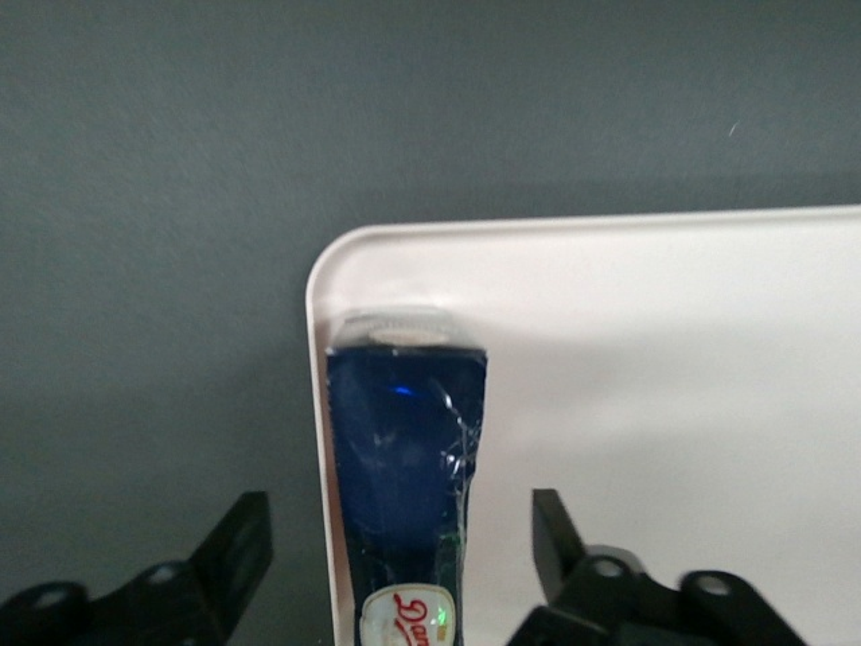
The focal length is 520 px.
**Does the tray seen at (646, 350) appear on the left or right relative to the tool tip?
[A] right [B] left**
A

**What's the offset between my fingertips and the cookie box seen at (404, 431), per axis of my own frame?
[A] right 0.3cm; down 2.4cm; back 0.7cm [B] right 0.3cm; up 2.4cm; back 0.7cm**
B

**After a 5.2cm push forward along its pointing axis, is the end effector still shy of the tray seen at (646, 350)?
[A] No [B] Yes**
A

